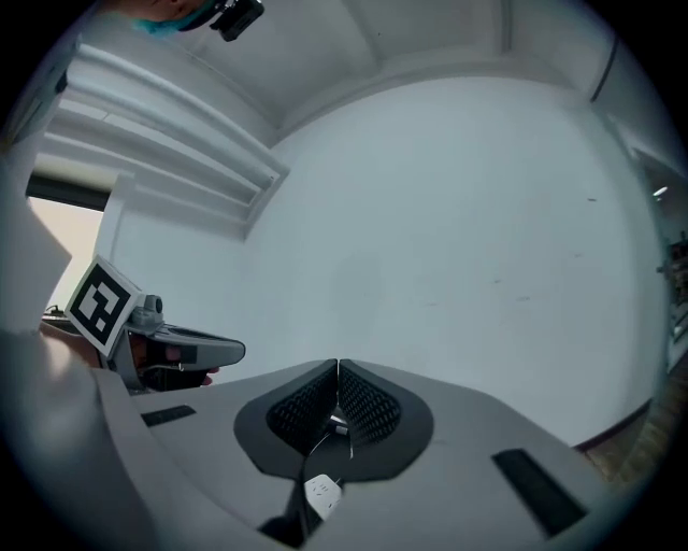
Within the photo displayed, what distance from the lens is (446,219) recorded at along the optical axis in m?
0.57

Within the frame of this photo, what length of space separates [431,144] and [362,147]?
372mm

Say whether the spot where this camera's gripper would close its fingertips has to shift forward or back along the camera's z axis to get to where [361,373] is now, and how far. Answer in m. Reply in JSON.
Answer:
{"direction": "back", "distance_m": 0.024}

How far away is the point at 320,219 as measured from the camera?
32.79 inches

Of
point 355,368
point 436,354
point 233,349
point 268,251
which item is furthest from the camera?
point 268,251

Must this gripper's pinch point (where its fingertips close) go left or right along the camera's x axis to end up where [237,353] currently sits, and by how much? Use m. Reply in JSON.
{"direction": "left", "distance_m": 0.111}

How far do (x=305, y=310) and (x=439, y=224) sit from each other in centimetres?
73.2

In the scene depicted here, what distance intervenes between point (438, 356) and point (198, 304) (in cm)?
129.7

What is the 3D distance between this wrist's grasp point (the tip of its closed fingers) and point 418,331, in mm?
575

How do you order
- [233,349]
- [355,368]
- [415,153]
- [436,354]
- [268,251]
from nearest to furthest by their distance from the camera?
[355,368] → [233,349] → [436,354] → [415,153] → [268,251]

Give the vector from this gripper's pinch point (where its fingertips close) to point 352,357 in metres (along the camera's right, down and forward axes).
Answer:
(0.050, 0.299, 0.570)

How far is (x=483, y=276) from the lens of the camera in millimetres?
490

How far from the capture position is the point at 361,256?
0.71m

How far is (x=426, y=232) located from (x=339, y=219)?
41.6cm

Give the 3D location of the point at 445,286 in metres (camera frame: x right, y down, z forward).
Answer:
(0.389, 0.031, 0.551)

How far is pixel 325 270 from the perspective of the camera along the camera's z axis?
789 millimetres

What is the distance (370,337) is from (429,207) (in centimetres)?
60.4

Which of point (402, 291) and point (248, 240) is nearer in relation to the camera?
point (402, 291)

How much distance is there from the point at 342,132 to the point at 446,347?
130.9 cm

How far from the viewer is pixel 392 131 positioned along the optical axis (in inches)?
27.47

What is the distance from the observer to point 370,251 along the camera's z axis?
698mm

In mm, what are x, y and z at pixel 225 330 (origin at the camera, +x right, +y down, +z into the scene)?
(-808, 361, 947)

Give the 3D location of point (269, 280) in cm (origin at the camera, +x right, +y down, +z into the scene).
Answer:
(-45.6, 1.1, 95.9)

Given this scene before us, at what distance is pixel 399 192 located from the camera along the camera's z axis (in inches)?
26.10

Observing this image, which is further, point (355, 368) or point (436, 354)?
point (436, 354)

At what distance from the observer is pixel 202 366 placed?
0.377 ft

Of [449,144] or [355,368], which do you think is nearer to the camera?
[355,368]
